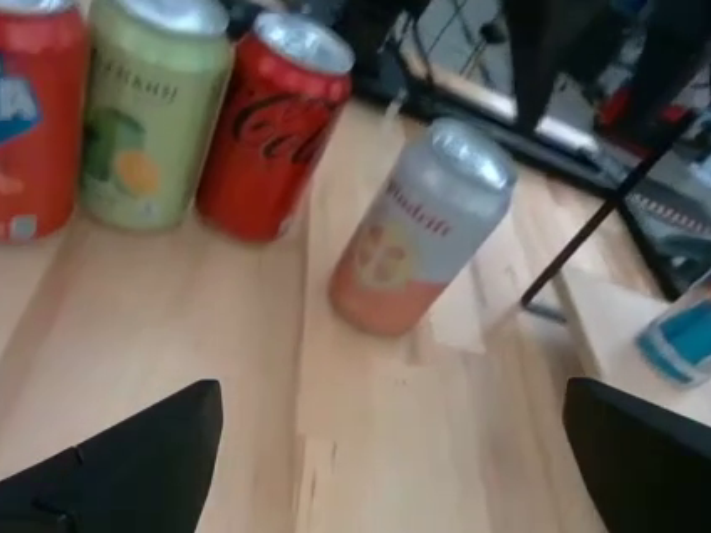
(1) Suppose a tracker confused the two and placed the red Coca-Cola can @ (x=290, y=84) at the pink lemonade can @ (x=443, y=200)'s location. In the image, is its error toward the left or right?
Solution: right
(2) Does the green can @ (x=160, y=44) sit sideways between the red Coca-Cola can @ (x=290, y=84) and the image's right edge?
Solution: no
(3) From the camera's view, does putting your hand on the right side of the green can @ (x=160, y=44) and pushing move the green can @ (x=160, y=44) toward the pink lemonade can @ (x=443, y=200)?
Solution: no
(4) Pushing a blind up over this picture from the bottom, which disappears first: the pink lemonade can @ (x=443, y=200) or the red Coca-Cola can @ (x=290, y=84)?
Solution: the pink lemonade can
